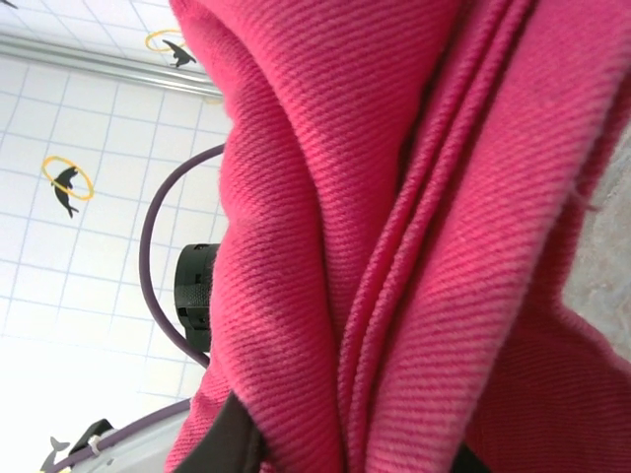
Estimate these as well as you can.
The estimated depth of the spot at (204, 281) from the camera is 9.4 inches.
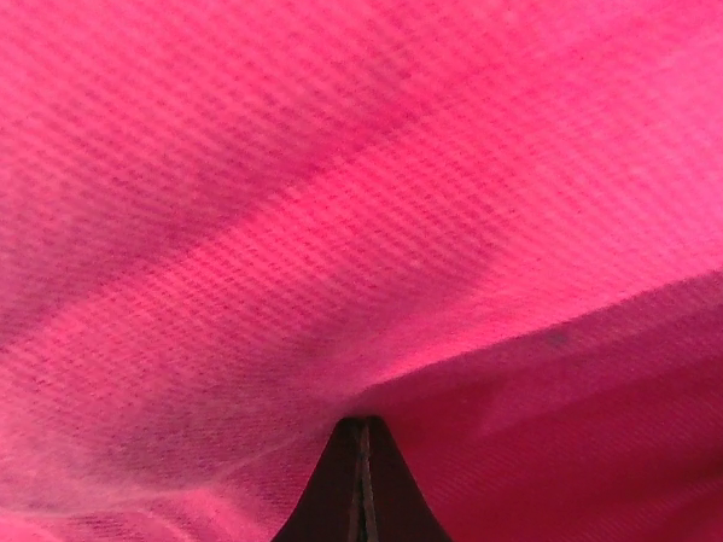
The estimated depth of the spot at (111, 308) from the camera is 2.6 inches.
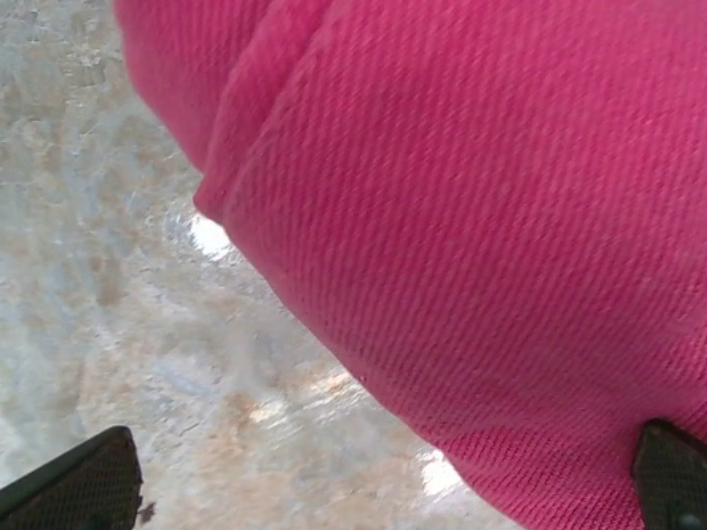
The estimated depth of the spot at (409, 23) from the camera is 3.0 inches.
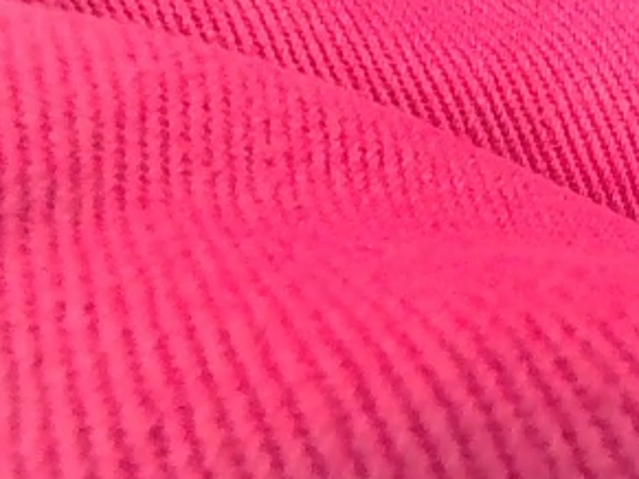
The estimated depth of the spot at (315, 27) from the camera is 3.7 inches.
